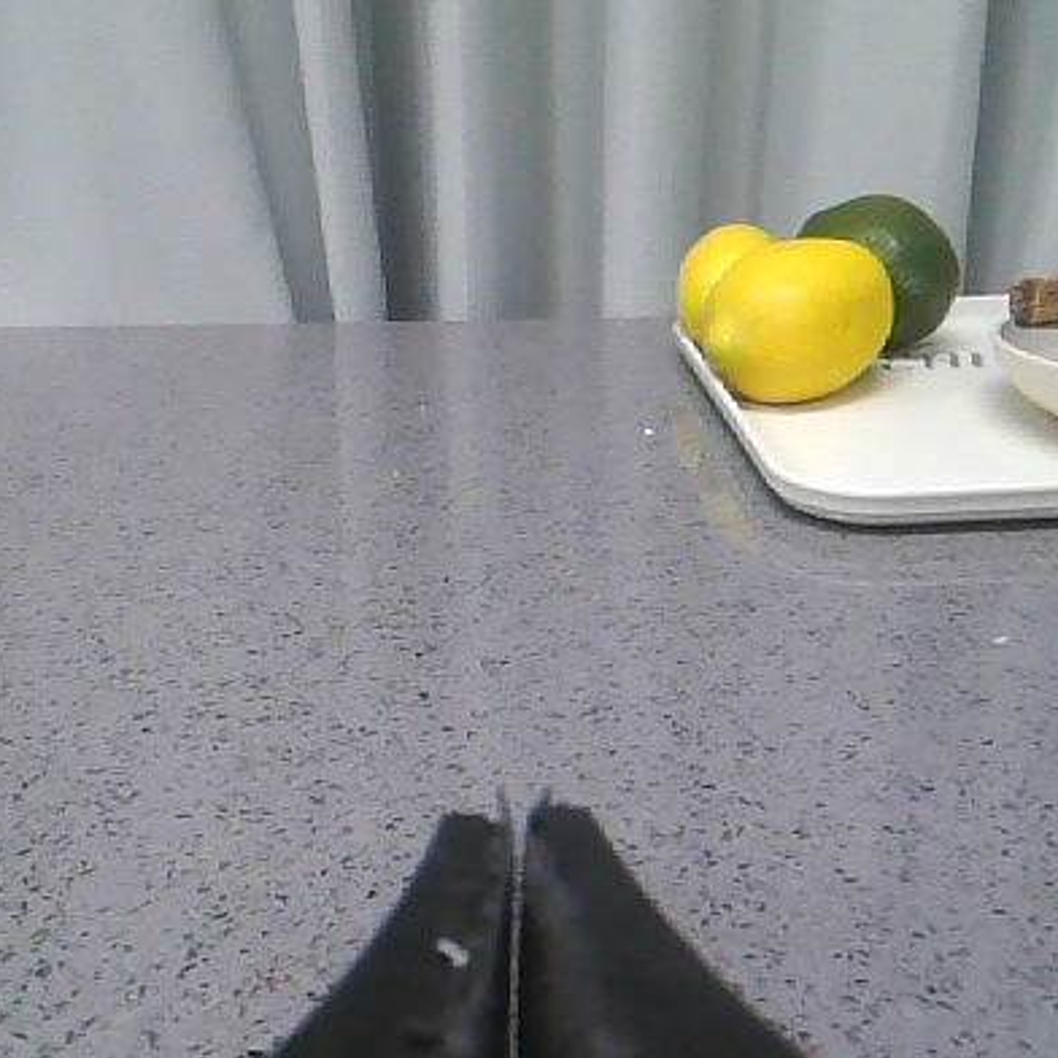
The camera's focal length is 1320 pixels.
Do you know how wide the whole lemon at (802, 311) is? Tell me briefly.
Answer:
My estimate is 2.9 in.
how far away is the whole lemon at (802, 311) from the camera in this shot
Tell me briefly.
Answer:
Maybe 19.7 in.
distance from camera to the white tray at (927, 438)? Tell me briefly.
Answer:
That's 19.2 in.
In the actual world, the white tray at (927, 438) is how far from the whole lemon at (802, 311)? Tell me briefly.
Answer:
2.6 in or so.
